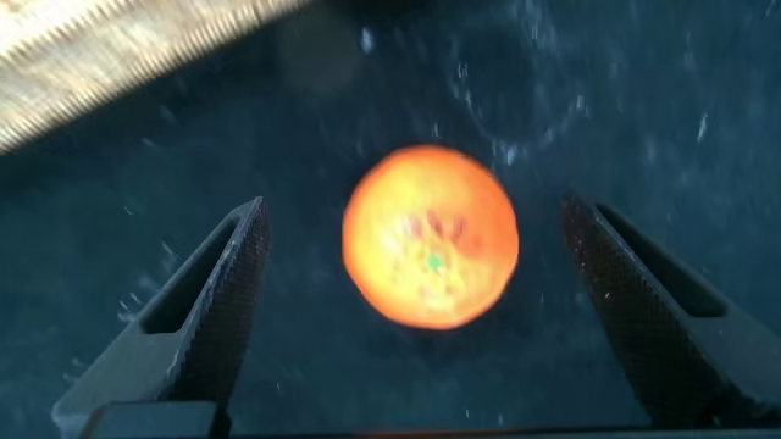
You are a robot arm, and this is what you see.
Would you mind estimating how wide the orange at (x=430, y=238) is?
1: 0.067 m
2: 0.259 m
3: 0.034 m
4: 0.131 m
-> 1: 0.067 m
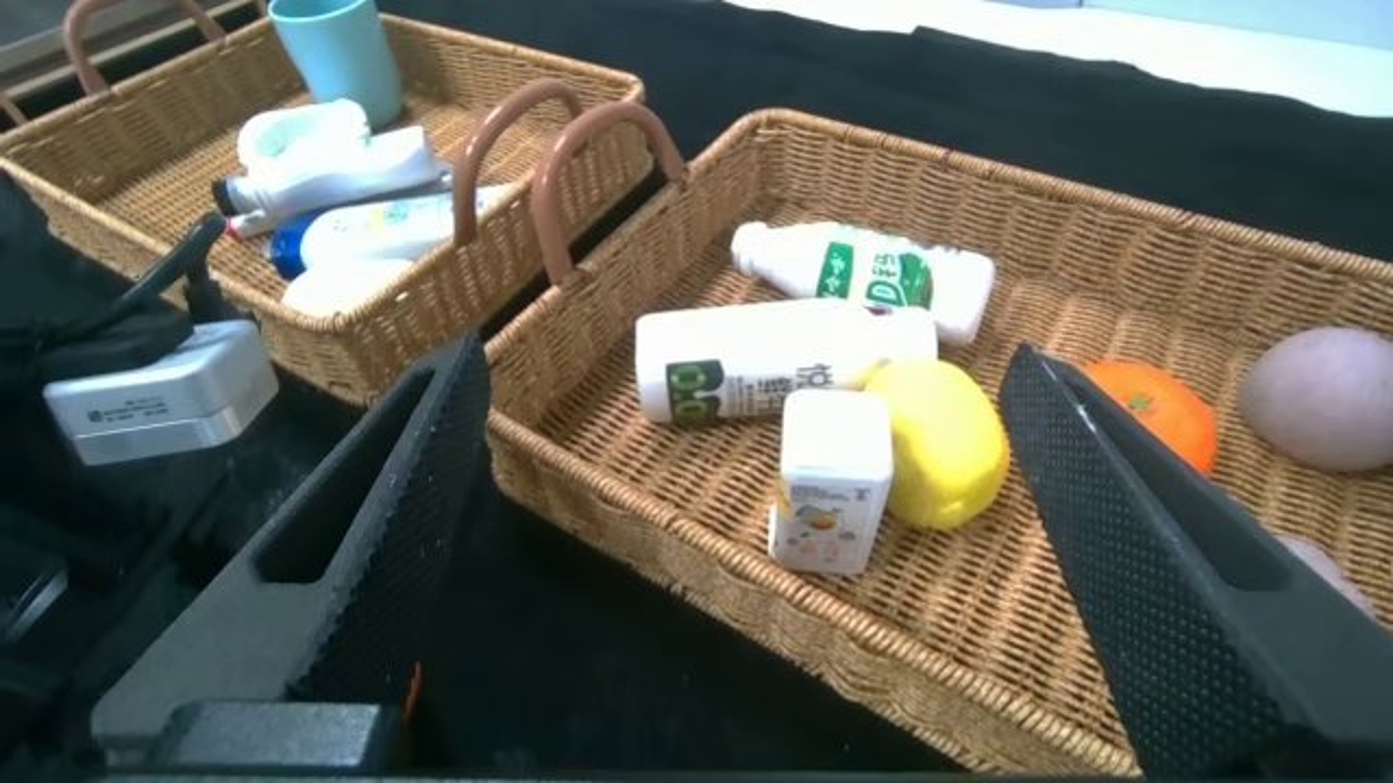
Would you mind estimating how wide the juice carton at (x=830, y=479) is?
1: 0.178 m
2: 0.086 m
3: 0.372 m
4: 0.041 m
-> 4: 0.041 m
